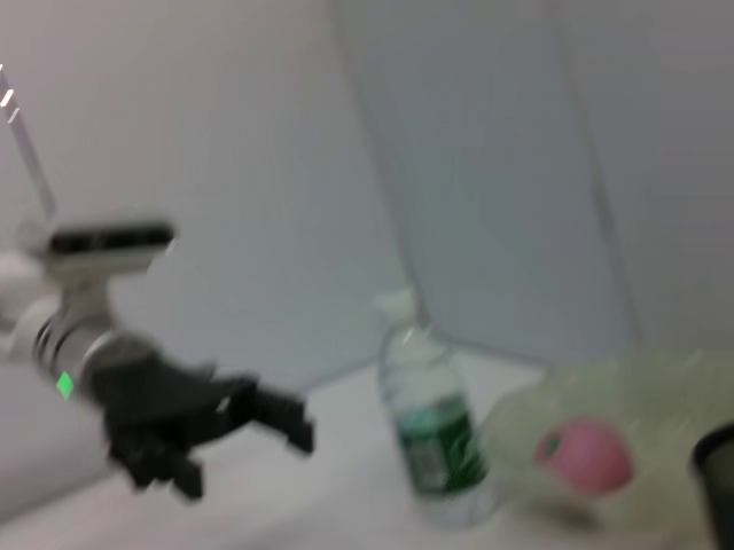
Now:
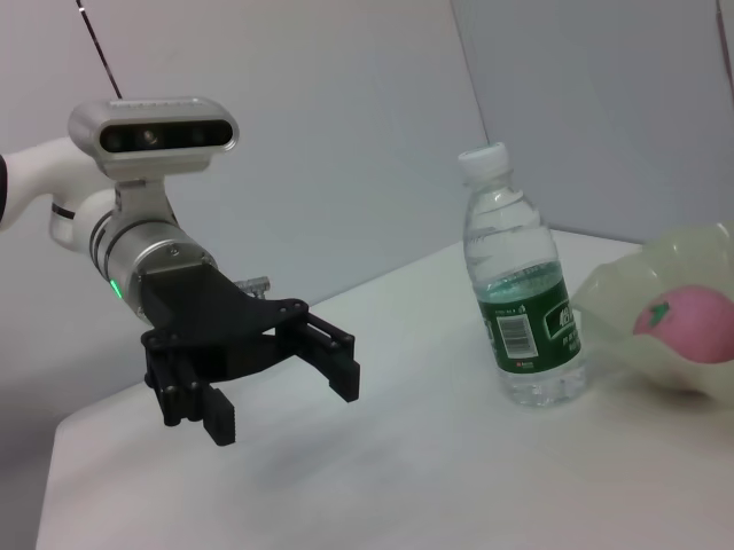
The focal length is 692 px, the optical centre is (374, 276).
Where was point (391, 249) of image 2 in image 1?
[319, 363]
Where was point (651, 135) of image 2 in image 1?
[551, 270]
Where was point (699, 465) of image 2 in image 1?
out of view
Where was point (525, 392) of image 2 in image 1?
[439, 512]
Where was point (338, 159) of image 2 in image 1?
[270, 278]
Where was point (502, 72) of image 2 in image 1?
[422, 204]
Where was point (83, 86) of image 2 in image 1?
[21, 208]
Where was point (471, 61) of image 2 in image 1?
[395, 191]
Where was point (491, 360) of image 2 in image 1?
[407, 483]
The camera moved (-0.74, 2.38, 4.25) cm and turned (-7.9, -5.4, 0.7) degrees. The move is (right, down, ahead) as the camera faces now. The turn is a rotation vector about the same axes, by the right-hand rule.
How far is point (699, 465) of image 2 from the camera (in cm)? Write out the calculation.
Match in image 1: out of view, so can't triangulate
Estimated depth ≈ 37.4 cm
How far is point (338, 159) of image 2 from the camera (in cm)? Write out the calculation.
Match in image 1: (270, 278)
Lens distortion: small
With the camera's turn undone = (270, 278) rotated by (7.9, 5.4, -0.7) degrees = (335, 183)
Parallax in y = 183 - 159 = 24 px
Pixels from centre = 183 - 276 = -93 px
Depth = (focal length × move down - pixels from centre × move ahead) / parallax = (692 × 2.38 - (-93) × 4.25) / 24 = (1646.96 - (-395.25)) / 24 = 2042.21 / 24 = 85.1 cm
